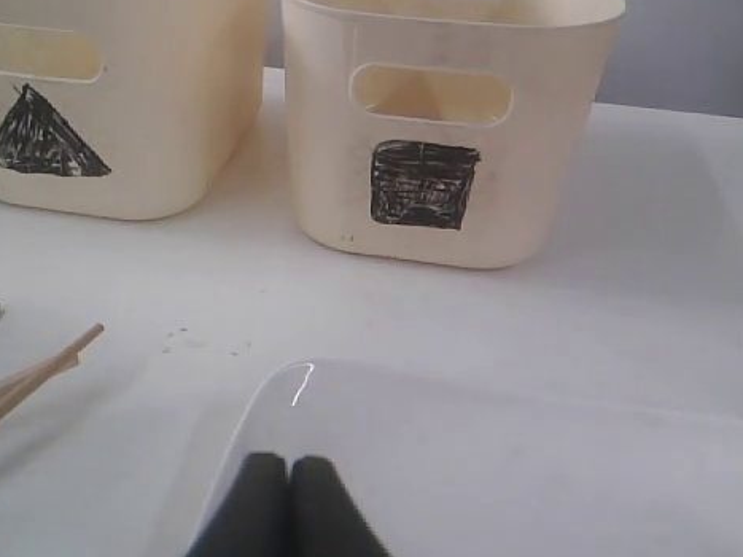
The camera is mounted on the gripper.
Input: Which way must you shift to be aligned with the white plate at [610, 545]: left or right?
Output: right
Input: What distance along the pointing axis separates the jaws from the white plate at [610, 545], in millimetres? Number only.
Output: 156
